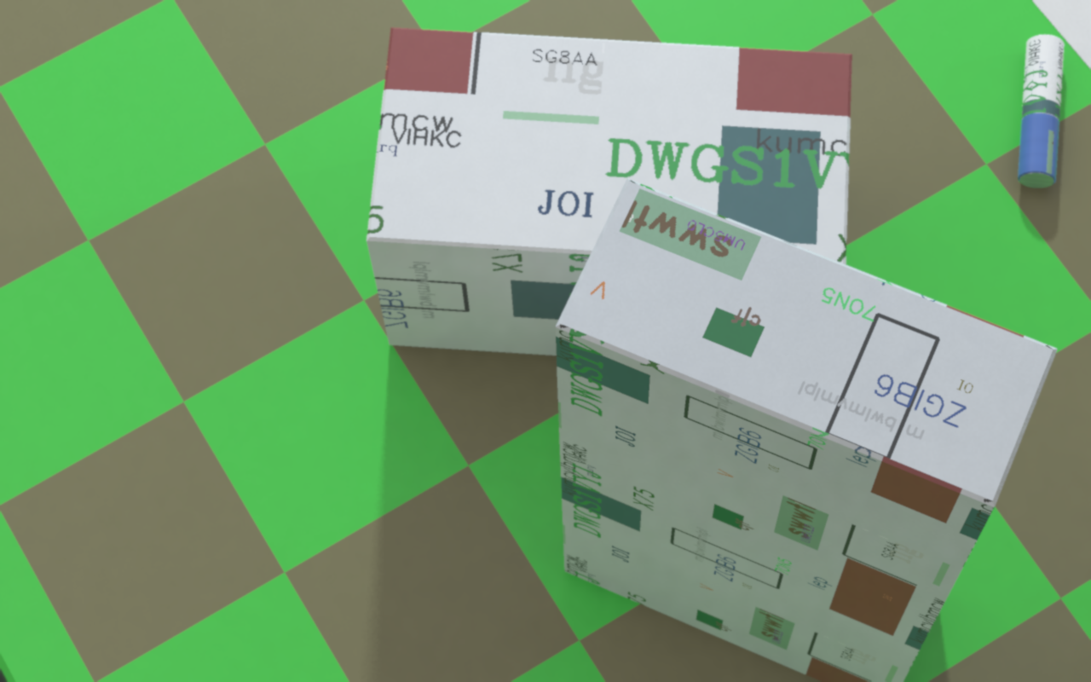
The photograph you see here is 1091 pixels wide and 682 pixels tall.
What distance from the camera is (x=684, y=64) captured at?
600 mm

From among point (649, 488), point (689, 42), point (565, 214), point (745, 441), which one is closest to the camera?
point (745, 441)

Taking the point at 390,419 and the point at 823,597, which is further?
the point at 390,419

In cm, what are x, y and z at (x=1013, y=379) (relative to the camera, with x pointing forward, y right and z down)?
(45.7, 9.1, 0.8)

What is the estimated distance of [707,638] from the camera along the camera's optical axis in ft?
2.03

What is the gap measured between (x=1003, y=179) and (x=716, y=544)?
17.6 centimetres

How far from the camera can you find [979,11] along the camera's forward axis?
68.5 cm

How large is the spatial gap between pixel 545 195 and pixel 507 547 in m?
0.10

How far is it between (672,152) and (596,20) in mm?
108

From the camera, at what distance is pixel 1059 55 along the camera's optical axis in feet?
2.20

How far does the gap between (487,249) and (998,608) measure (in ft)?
0.55

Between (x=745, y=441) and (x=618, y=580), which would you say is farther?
(x=618, y=580)

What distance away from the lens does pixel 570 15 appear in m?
0.69

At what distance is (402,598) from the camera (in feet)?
2.04

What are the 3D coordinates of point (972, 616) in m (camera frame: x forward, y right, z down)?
(0.619, 0.112, 0.072)

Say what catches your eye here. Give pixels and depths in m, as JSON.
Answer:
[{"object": "box", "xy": [778, 438], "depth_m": 0.466}]

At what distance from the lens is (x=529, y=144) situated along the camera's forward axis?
23.31 inches

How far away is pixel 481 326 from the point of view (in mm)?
632
